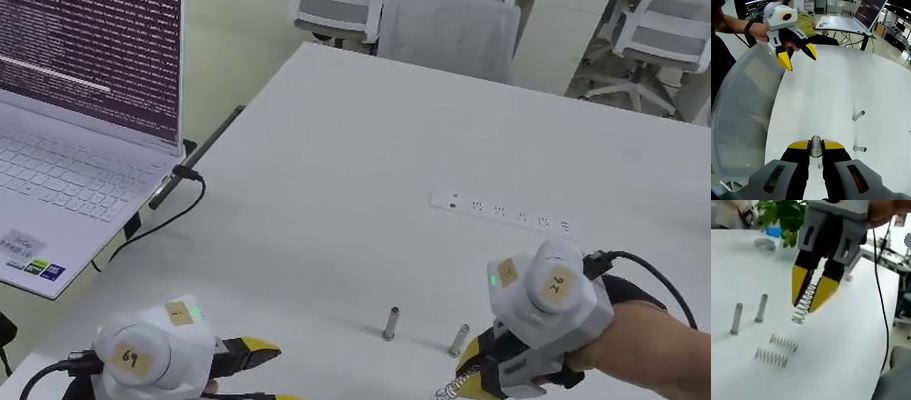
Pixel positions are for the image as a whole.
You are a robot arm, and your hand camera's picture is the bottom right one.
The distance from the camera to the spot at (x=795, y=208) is 84 cm.
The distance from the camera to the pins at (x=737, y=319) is 34 cm.
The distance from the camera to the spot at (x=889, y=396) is 33 cm.
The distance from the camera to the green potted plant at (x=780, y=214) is 87 cm.
